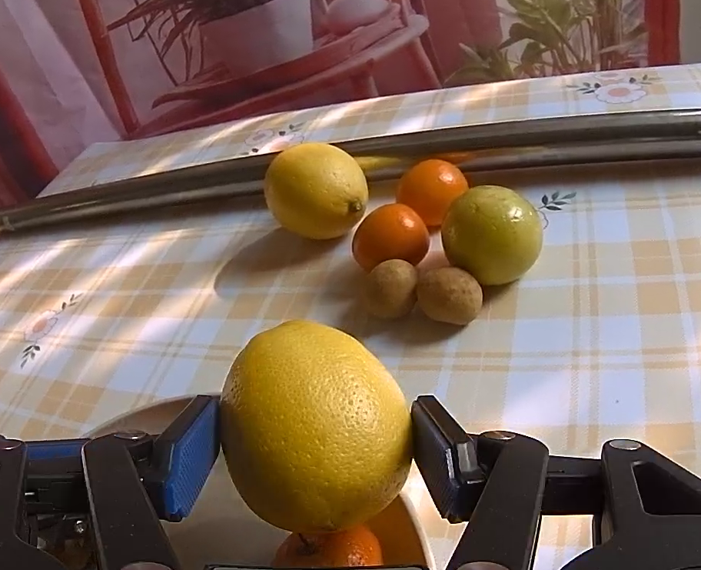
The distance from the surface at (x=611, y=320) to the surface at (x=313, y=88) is 58.1 cm.
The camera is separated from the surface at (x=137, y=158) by 55.0 cm.
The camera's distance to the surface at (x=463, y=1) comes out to 72.7 cm.
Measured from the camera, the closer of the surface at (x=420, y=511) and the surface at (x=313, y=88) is the surface at (x=420, y=511).
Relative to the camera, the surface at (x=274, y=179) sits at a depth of 31.8 cm.
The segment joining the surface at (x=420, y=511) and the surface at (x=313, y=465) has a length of 9.6 cm.
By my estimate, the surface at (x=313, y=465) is 11.7 cm from the camera.
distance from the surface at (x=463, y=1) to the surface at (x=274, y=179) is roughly 56.8 cm
